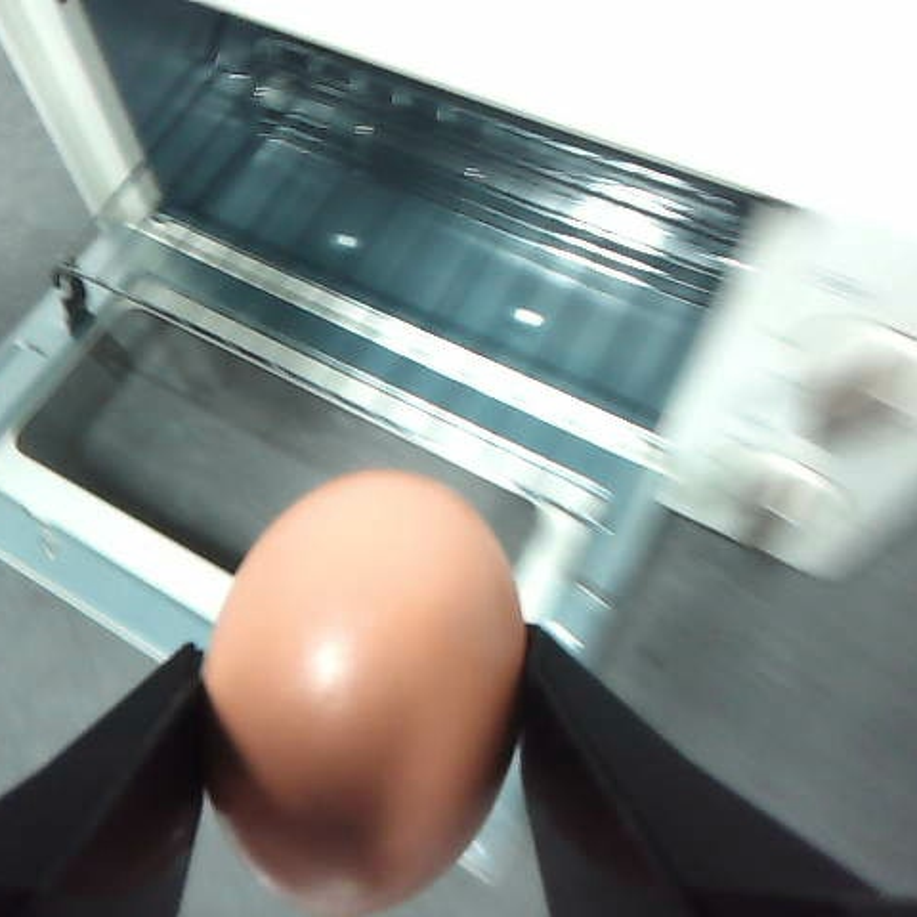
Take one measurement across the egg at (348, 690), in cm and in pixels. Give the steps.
Actual span ≈ 3.9 cm
Edge pixels: (203, 670), (515, 714)
Span in pixels = sqrt((515 - 203)^2 + (714 - 670)^2) = 315 px
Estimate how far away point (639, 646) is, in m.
0.36
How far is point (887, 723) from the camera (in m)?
0.34
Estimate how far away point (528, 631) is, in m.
0.12
